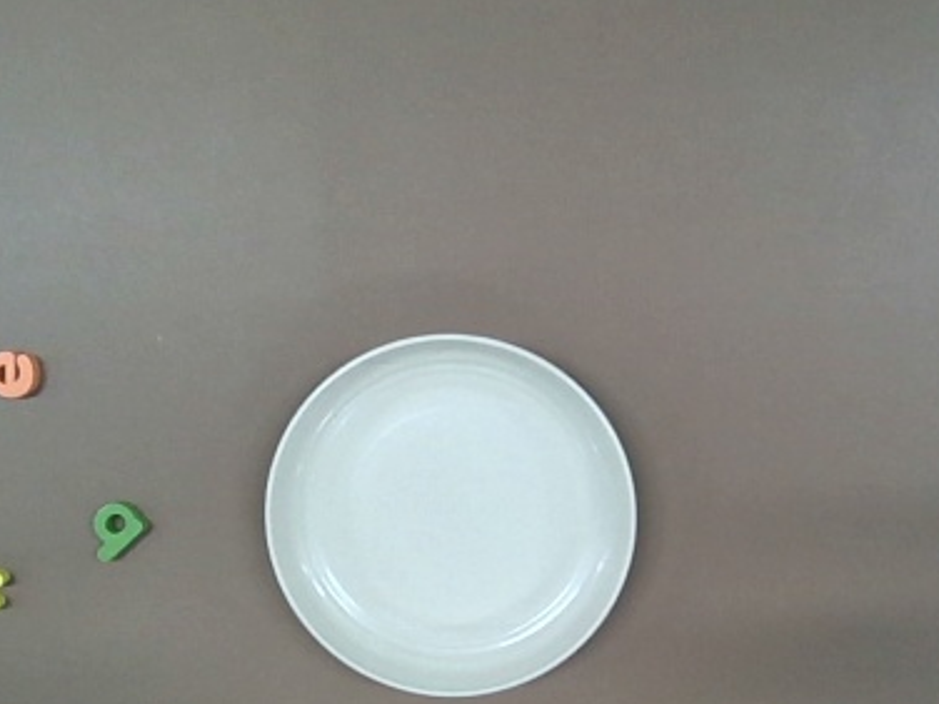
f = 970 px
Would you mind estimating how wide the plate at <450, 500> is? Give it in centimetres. Roughly 19.8 cm.
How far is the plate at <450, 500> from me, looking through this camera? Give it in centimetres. The camera is 53.8 cm from the plate at <450, 500>.
